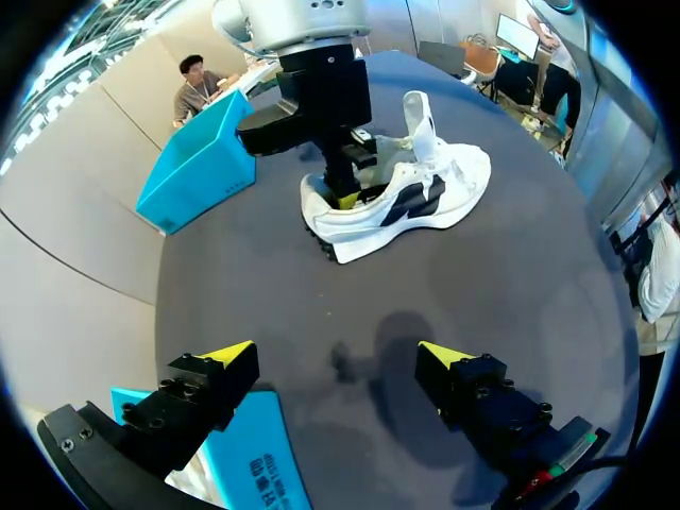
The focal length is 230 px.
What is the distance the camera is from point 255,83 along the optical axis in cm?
123.1

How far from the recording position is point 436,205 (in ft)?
0.846

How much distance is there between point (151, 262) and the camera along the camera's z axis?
134.0cm

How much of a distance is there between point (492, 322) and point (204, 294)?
467mm

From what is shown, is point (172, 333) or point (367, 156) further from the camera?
point (172, 333)

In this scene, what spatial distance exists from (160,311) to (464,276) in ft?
1.976

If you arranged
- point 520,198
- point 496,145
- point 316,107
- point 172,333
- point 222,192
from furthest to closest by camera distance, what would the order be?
point 222,192 > point 172,333 > point 496,145 > point 520,198 > point 316,107

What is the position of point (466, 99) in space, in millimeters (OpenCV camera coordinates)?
(333, -415, 396)

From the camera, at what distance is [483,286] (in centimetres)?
24.3

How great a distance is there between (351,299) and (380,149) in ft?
0.636

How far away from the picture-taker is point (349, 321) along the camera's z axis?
27.8cm

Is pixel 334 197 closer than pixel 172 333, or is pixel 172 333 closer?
pixel 334 197

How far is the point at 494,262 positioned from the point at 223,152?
494mm

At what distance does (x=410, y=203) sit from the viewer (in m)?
0.244

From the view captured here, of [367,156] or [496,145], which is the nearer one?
[367,156]

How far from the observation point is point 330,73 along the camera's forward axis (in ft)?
0.410

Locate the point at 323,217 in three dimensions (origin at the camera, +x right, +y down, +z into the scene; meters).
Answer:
(-0.016, -0.047, 0.244)

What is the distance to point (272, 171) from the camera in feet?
1.475

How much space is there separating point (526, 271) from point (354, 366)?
0.266 metres

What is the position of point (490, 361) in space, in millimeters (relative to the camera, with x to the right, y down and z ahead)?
(59, 39, 66)

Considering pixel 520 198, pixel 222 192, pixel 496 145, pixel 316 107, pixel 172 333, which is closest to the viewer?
pixel 316 107

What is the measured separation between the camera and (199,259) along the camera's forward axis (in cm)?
41.1

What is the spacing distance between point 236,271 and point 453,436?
41.2 centimetres
